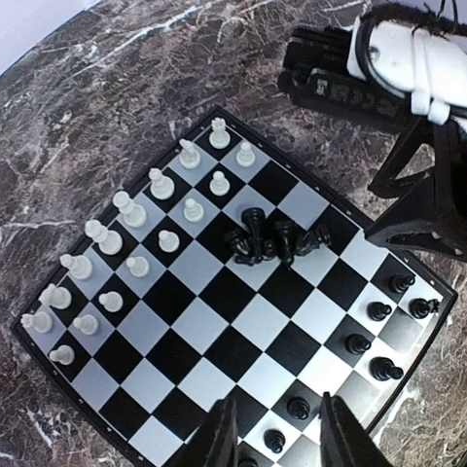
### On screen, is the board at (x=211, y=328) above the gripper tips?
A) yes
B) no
A

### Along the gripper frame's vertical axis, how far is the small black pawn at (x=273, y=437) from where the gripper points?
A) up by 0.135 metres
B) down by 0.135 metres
B

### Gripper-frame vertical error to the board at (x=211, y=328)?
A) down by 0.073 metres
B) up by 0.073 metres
A

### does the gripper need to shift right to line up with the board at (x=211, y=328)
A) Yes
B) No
B

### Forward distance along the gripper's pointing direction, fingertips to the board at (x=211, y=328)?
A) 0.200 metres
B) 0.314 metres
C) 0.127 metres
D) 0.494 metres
C

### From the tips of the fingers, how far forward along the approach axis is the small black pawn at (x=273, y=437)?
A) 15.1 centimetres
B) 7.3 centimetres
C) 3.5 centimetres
B

